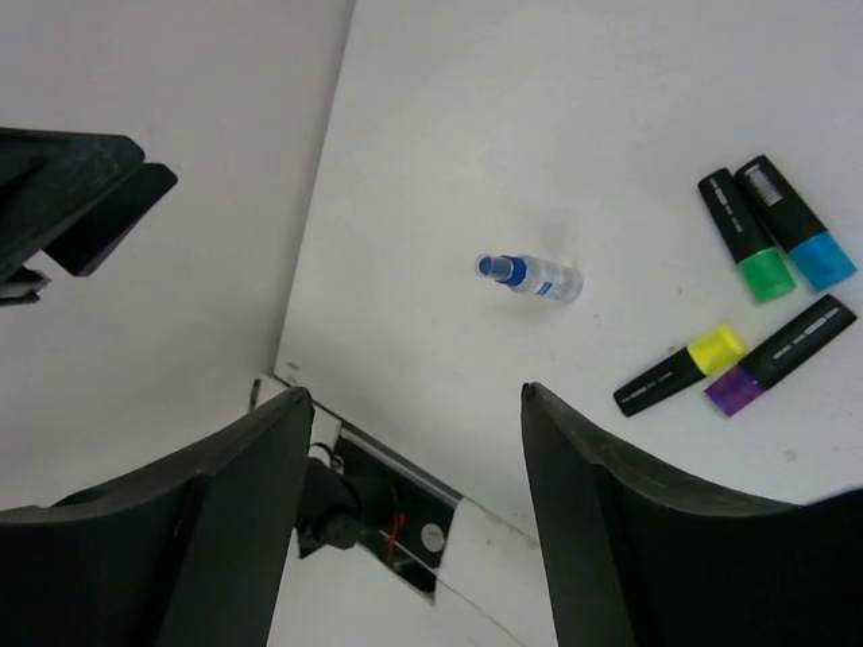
- If the gripper closed right now aiming at the green cap seen at (765, 272), on which side of the gripper, from the camera's view, would the green cap seen at (765, 272) be left behind, left or right?
- right
- Suppose you trimmed away the left half of the picture. Would most of the green cap seen at (765, 272) remain?
- yes
